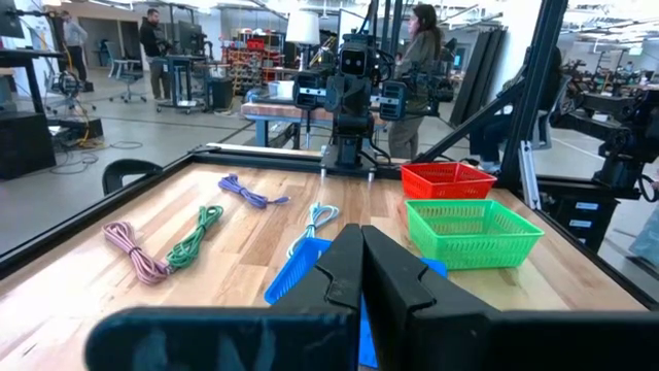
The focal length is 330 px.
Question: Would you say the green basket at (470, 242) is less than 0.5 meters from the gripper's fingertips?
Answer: yes

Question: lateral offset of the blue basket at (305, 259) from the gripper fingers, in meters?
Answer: left by 0.040 meters

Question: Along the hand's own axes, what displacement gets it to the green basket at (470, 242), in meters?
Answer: right by 0.162 meters, down by 0.150 meters, forward by 0.273 meters

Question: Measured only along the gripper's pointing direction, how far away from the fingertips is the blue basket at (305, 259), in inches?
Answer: 8.6 inches

